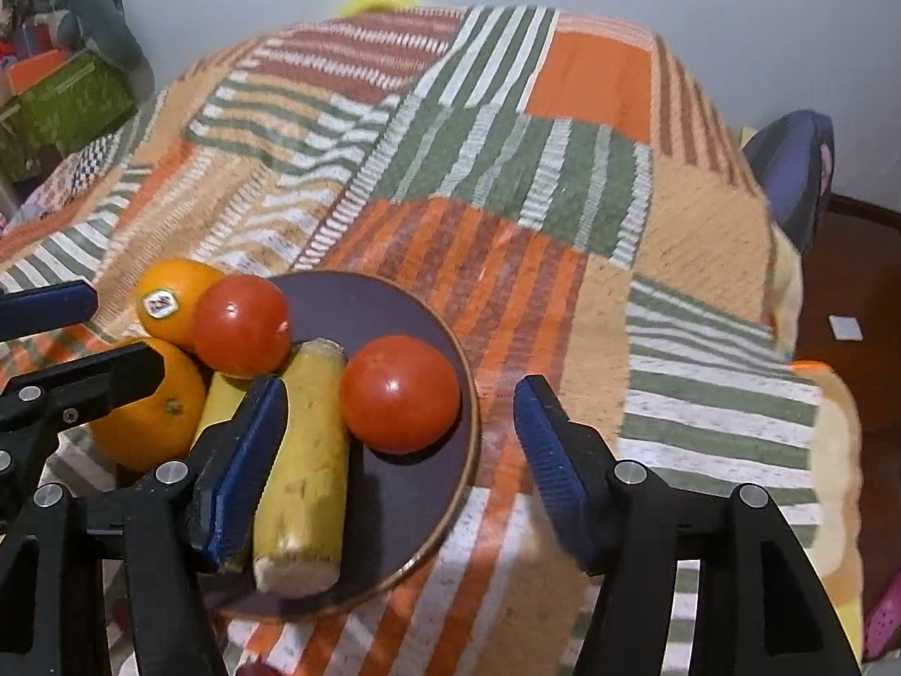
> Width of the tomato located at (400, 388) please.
Best guess: 0.048 m.
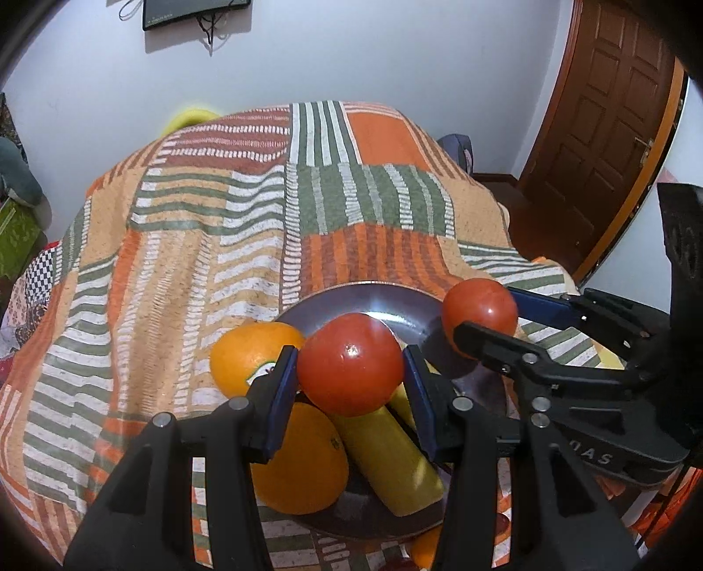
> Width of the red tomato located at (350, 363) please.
Best guess: 0.043 m.
